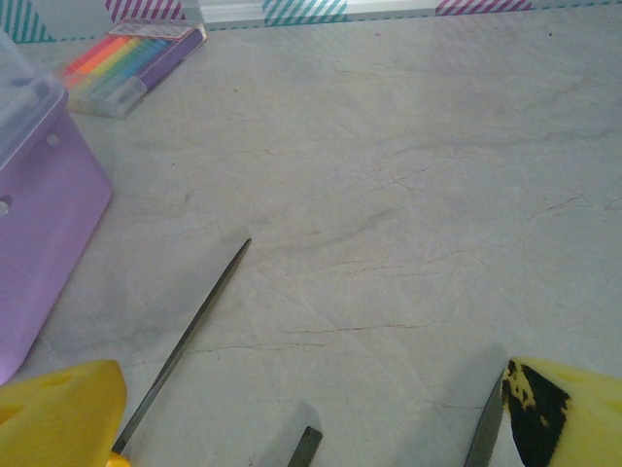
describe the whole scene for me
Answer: a grey, marbled surface with a purple plastic container on the left and a clear pack of rainbow-coloured sticks near the top left. a thin, pointed metal tool lies towards the lower left, and there's striped tape along the top edge. yellow gripper fingers show at the bottom corners, with a dark metal tip between them.
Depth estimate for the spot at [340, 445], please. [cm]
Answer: 14.2 centimetres.
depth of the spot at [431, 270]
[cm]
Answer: 18.5 centimetres.
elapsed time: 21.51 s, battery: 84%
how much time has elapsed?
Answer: 21.51 s
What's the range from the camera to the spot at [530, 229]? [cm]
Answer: 19.4 centimetres.
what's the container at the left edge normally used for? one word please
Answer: storage
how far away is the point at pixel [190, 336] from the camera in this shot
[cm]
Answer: 17.6 centimetres.
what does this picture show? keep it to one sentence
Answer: a robot gripper's view of a grey tabletop with a thin pointed metal tool, a plastic container and a pack of coloured sticks.
